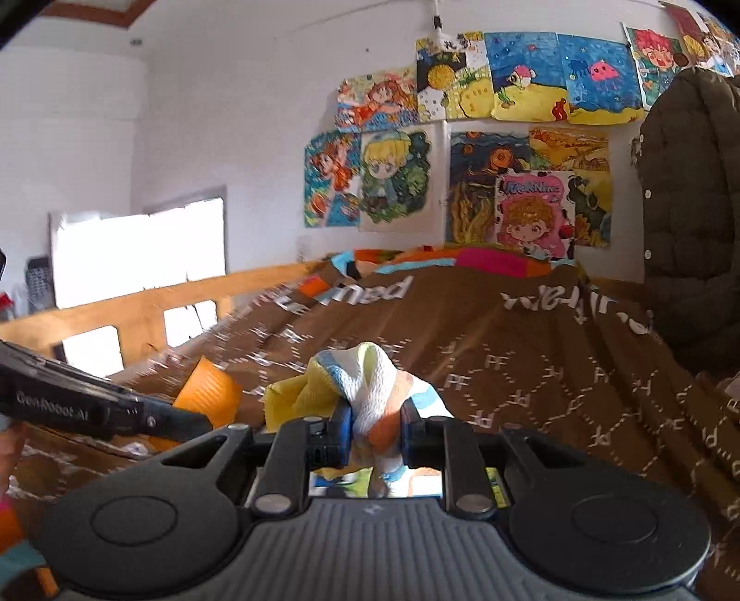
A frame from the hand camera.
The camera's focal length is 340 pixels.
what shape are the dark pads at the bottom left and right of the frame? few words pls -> Rounded, like flat discs
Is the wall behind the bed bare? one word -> No
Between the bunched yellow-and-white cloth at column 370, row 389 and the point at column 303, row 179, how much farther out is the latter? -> About 43.6 in.
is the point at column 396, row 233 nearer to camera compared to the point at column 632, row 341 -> No.
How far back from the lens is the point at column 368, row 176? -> About 43.7 in.
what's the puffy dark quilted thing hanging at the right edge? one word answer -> Jacket
